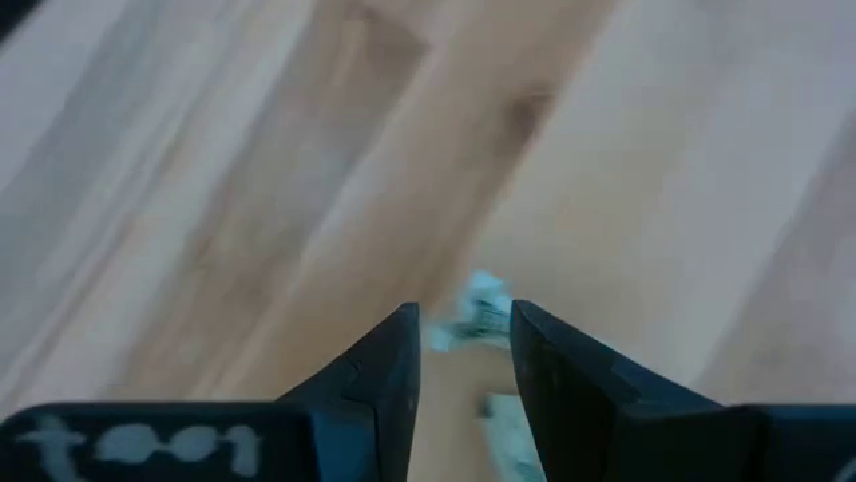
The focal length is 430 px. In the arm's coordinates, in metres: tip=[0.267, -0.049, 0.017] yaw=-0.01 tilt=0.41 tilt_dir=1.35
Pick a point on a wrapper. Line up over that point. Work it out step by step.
Wrapper: pixel (471, 315)
Where the gripper would land: (454, 310)
Offset right in the picture: about 0.005 m
Offset up in the picture: about -0.002 m
Picture right, in the arm's axes = (cos(yaw), sin(yaw)) = (cos(-0.01), sin(-0.01)) = (1.000, -0.010)
Picture up, in the arm's axes = (-sin(yaw), cos(yaw)) = (0.010, 1.000)
Move = offset right * picture right + offset up * picture up = 0.005 * (1.000, -0.010) + (-0.002) * (0.010, 1.000) = (0.005, -0.002) m
New position = tip + move = (0.267, -0.049) + (0.005, -0.002) = (0.272, -0.051) m
Length of the move = sqrt(0.005^2 + (-0.002)^2) = 0.005 m
Lined up already (within 0.02 m)? 0.005 < 0.02, so yes
